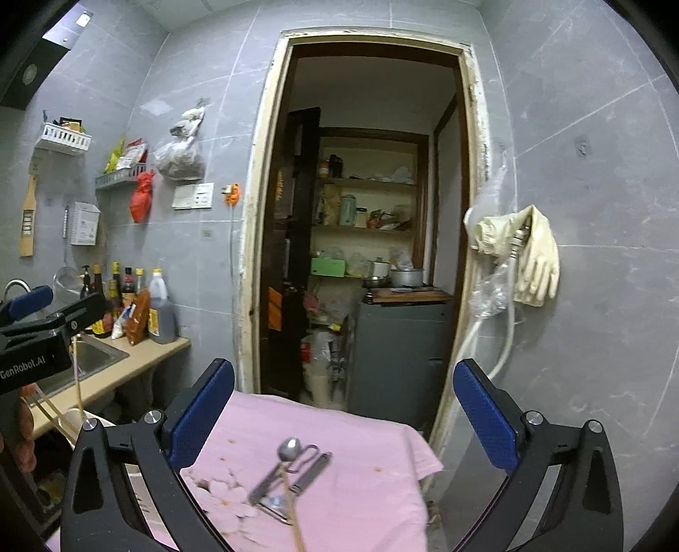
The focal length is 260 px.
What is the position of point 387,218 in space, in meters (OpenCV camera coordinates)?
(0.371, -0.543, 2.024)

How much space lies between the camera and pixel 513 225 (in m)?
0.55

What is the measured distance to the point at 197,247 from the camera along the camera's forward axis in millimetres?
781

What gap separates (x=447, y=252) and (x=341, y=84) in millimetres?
1473

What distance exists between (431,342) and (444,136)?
136.7cm

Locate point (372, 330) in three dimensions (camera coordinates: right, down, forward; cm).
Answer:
(13.8, 19.4, 113.3)

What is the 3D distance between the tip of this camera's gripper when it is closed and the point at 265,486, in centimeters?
34.5

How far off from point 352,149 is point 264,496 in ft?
7.45

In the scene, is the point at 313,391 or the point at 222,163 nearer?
the point at 222,163

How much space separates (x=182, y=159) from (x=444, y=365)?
3.764 ft

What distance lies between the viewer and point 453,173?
1.36 m

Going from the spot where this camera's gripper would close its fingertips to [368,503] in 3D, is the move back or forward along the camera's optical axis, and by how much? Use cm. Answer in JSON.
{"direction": "forward", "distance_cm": 16.3}

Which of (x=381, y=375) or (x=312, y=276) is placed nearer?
(x=381, y=375)

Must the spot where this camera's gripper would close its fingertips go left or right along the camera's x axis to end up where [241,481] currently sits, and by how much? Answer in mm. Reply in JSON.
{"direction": "left", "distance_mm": 159}

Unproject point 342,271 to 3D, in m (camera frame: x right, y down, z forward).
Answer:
(0.006, -0.112, 1.928)

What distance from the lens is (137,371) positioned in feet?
1.77

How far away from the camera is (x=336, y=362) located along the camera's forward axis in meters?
1.75

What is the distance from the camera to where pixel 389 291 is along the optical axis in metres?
1.30

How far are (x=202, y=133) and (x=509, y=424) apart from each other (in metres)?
1.05

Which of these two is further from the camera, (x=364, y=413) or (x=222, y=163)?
(x=364, y=413)

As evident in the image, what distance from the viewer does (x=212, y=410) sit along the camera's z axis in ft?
0.28

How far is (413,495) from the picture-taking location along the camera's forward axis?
0.30 m

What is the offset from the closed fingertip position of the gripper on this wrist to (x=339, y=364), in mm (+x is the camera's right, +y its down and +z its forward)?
(-16, 509, 1630)

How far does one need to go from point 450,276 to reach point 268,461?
1335 mm

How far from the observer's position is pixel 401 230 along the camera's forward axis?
2.00 metres

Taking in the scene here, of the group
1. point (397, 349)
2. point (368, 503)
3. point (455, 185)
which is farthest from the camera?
point (455, 185)

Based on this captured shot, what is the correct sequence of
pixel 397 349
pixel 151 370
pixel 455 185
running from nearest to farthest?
pixel 151 370 → pixel 397 349 → pixel 455 185
